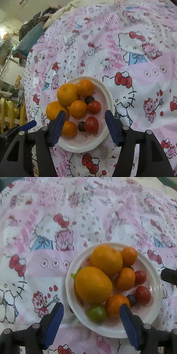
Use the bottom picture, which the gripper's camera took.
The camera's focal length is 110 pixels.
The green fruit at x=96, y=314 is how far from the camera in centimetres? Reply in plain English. Around 16.1 cm.
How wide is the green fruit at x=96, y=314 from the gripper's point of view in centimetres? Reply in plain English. 3.1 cm
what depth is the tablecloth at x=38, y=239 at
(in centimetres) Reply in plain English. The camera is 20.7 cm from the tablecloth at x=38, y=239.
